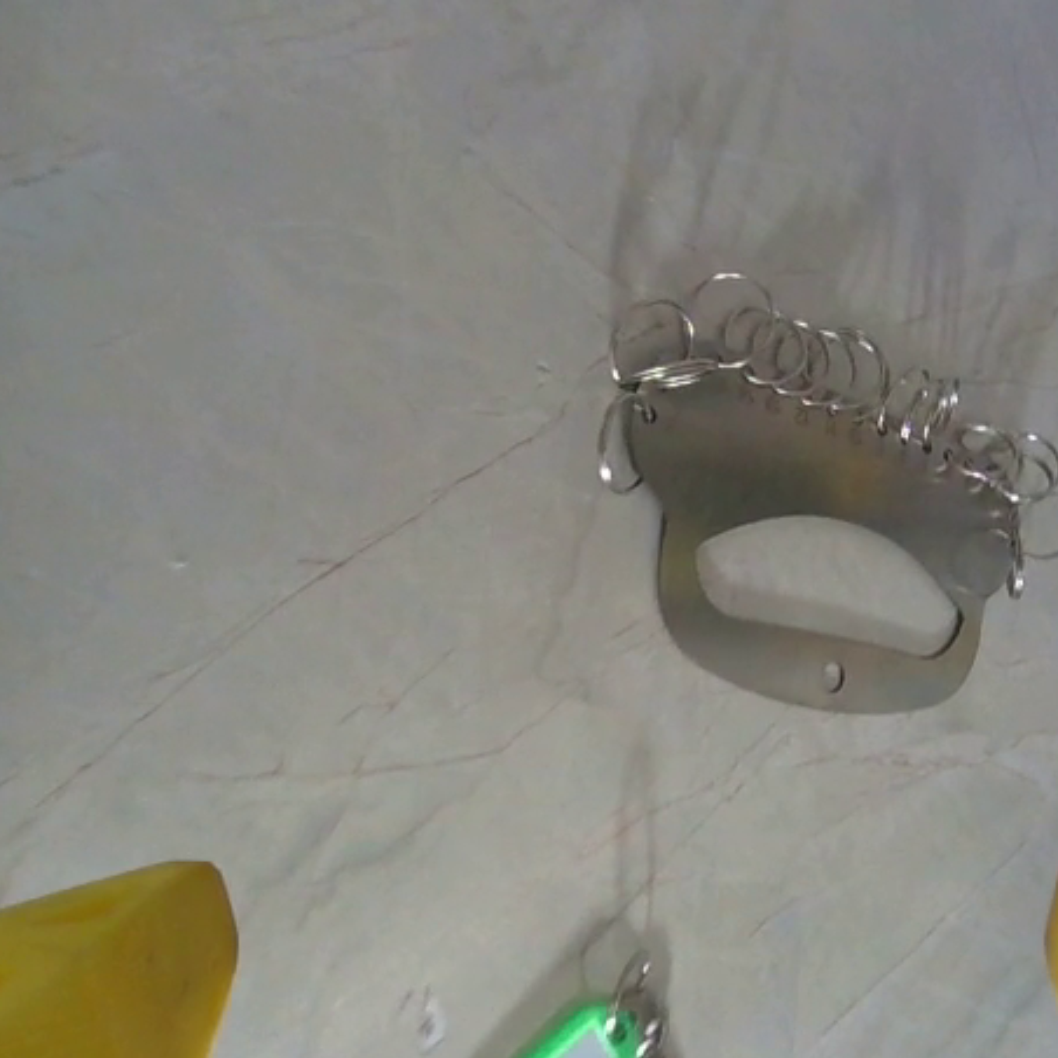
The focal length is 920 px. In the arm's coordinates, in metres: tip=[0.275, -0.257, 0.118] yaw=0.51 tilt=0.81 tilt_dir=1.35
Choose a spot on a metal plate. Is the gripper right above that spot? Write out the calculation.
Metal plate: at (729, 455)
Where the gripper would land: (333, 803)
Gap right in the picture ≈ 0.094 m
Gap up in the picture ≈ 0.078 m
Picture right, in the arm's axes = (cos(yaw), sin(yaw)) = (cos(0.51), sin(0.51)) = (0.873, 0.488)
Picture up, in the arm's axes = (-sin(yaw), cos(yaw)) = (-0.488, 0.873)
Move = gap right × picture right + gap up × picture up = 0.094 × (0.873, 0.488) + 0.078 × (-0.488, 0.873) = (0.044, 0.114) m
Goal = tip + move = (0.275, -0.257) + (0.044, 0.114) = (0.319, -0.143) m
Distance to move = √(0.044² + 0.114²) = 0.122 m
Lined up (within 0.02 m)? 0.122 ≥ 0.02, so no
